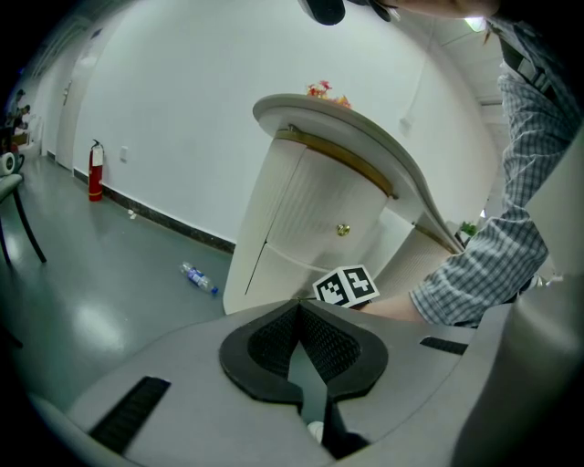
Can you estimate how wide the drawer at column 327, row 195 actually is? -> 19.9 cm.
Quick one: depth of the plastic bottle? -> 57.1 cm.
